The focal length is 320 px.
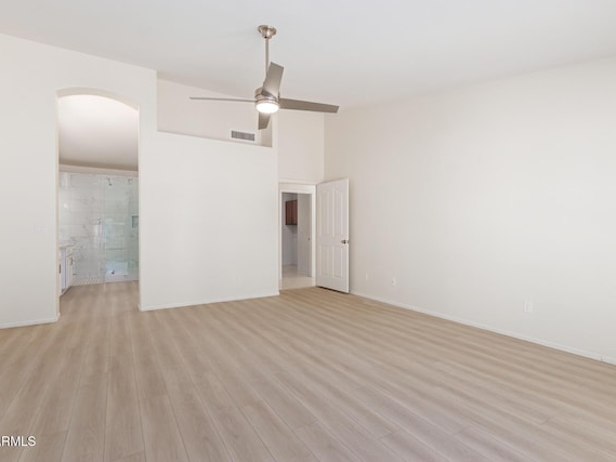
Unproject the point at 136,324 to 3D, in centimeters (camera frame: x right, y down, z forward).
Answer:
(-217, 118, 406)

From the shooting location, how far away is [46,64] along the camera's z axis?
12.8ft

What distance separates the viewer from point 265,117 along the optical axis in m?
3.66

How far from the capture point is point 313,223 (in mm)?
7001

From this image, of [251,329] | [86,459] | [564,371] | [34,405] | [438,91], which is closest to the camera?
[86,459]

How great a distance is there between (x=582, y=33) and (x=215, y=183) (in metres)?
4.73

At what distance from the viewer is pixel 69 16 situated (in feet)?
10.5

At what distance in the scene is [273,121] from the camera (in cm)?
571

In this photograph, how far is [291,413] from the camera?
7.03ft

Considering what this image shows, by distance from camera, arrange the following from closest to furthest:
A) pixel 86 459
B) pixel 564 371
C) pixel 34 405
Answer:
1. pixel 86 459
2. pixel 34 405
3. pixel 564 371

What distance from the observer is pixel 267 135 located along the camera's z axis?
5.88 metres

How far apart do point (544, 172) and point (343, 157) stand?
3412 mm

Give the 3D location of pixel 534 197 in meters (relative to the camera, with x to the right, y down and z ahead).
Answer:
(2.58, -0.38, 3.68)

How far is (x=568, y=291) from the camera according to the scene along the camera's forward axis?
3.46 meters

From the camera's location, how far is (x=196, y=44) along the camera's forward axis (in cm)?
370

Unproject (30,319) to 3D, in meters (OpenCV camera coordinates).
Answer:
(-3.38, 1.08, 3.89)

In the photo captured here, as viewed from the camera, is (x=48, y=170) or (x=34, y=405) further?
(x=48, y=170)

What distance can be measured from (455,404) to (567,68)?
144 inches

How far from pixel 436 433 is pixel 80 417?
2.25m

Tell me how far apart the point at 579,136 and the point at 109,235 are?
896cm

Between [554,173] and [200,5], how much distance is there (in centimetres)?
399

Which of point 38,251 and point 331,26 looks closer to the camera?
point 331,26

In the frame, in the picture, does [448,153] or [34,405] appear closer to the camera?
[34,405]
